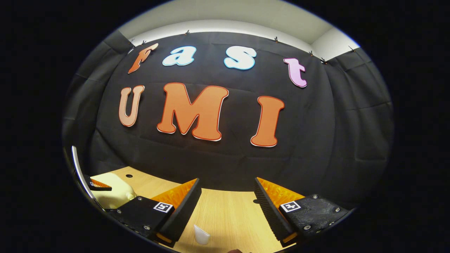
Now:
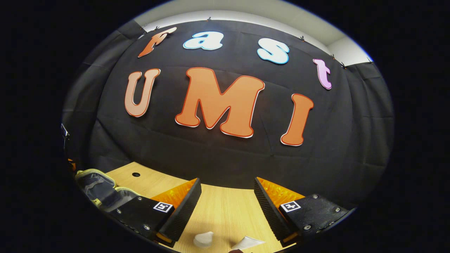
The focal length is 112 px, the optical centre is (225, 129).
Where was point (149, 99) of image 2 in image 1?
[137, 112]
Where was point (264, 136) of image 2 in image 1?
[234, 138]
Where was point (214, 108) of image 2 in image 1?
[186, 117]
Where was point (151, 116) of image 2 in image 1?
[139, 125]
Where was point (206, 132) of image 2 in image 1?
[182, 137]
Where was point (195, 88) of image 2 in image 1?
[170, 100]
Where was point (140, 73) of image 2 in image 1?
[130, 89]
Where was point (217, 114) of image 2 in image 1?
[188, 121]
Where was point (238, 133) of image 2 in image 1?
[208, 137]
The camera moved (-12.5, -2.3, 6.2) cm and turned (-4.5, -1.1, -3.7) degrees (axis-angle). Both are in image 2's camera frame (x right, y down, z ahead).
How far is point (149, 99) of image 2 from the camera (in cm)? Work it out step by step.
Same point in image 1: (137, 112)
Lens distortion: too large to triangulate
Estimated depth ≈ 42.5 cm
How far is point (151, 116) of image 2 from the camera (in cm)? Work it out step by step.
Same point in image 1: (139, 125)
Lens distortion: too large to triangulate
Estimated depth ≈ 43.7 cm
